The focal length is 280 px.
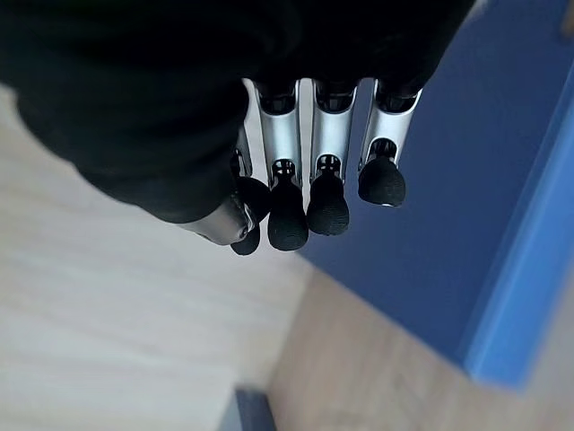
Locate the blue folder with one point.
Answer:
(430,216)

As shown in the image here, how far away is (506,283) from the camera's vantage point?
0.155m

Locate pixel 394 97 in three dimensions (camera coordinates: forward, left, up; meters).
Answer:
(0.110, -0.046, 0.051)

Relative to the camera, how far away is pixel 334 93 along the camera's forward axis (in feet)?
0.366

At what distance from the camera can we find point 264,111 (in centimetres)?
12.3

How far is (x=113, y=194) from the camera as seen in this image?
2.35 inches

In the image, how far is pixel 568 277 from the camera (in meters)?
0.168

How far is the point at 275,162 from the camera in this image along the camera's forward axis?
5.40 inches

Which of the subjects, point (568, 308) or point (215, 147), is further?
point (568, 308)

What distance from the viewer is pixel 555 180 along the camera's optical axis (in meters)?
0.147

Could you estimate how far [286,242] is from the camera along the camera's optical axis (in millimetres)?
116

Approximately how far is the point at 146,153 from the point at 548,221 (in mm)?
197

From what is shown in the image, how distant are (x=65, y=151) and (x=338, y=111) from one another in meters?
0.103

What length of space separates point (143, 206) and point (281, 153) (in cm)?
8.4

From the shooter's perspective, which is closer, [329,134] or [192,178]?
[192,178]

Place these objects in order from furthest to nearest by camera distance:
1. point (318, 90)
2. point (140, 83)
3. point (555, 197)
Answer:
point (555, 197)
point (318, 90)
point (140, 83)

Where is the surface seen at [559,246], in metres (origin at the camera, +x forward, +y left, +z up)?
(0.158, -0.160, -0.010)
